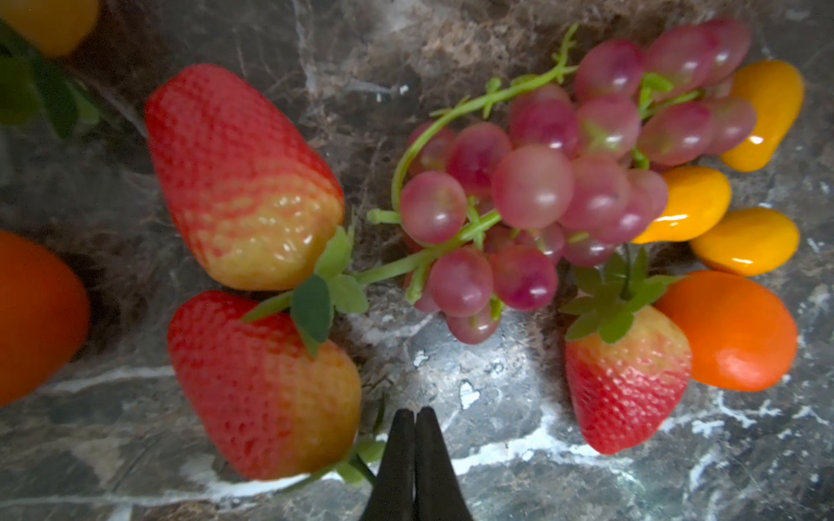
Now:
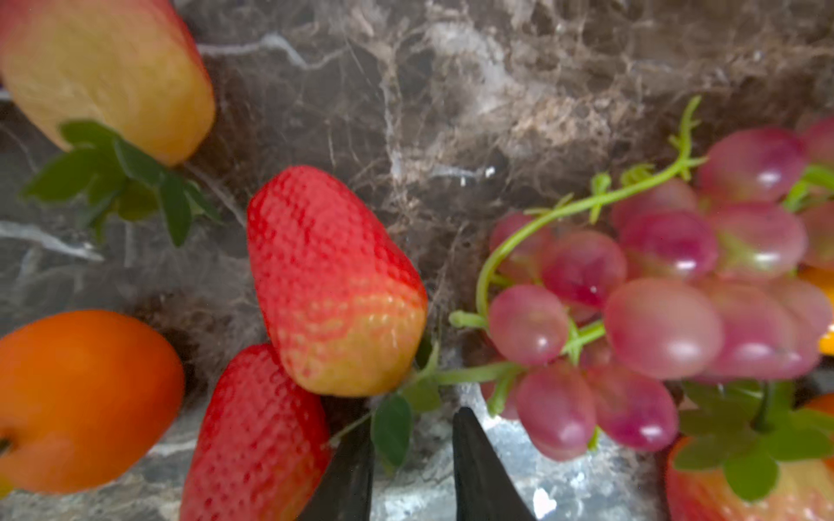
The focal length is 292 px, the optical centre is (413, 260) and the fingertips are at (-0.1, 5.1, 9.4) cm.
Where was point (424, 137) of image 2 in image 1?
[337, 52]
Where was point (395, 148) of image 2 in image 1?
[309, 62]
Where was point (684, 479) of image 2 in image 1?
[574, 347]
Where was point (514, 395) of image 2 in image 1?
[427, 279]
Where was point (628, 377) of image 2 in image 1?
[521, 254]
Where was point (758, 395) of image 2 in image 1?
[625, 276]
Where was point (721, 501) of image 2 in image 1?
[599, 355]
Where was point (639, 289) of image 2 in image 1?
[516, 156]
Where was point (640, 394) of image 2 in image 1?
[529, 264]
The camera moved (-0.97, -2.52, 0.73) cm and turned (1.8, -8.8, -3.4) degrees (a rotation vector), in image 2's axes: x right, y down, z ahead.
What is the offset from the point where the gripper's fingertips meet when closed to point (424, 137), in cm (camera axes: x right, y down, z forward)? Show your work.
In image 1: (337, 52)
Lens distortion: small
Without the rotation = (337, 52) rotated by (-1.8, 8.8, 3.4) degrees = (396, 68)
Parallax in y = 68 - 137 = -69 px
Pixels from centre = 68 - 260 = -192 px
Depth = (focal length * move down - pixels from centre * move ahead) / parallax = (292 * (-2.52) - (-192) * 0.73) / (-69) = (-735.84 - (-140.16)) / (-69) = -595.68 / (-69) = 8.6 cm
Right of the camera ~ 0.3 cm
Down from the camera ~ -3.4 cm
Offset = (right, down, depth) - fingertips = (0.3, -3.4, 8.6) - (-0.1, 5.1, 9.4) = (0.4, -8.5, -0.8) cm
Between the fingers? no
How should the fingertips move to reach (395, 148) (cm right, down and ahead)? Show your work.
In image 1: (309, 62)
Lens distortion: small
Without the rotation = (309, 62) rotated by (-1.8, 8.8, 3.4) degrees = (370, 78)
Parallax in y = 78 - 148 = -70 px
Pixels from centre = 78 - 260 = -182 px
Depth = (focal length * move down - pixels from centre * move ahead) / parallax = (292 * (-2.52) - (-182) * 0.73) / (-70) = (-735.84 - (-132.86)) / (-70) = -602.98 / (-70) = 8.6 cm
Right of the camera ~ -0.5 cm
Down from the camera ~ -3.1 cm
Offset = (right, down, depth) - fingertips = (-0.5, -3.1, 8.6) - (-0.1, 5.1, 9.4) = (-0.4, -8.2, -0.8) cm
Between the fingers? no
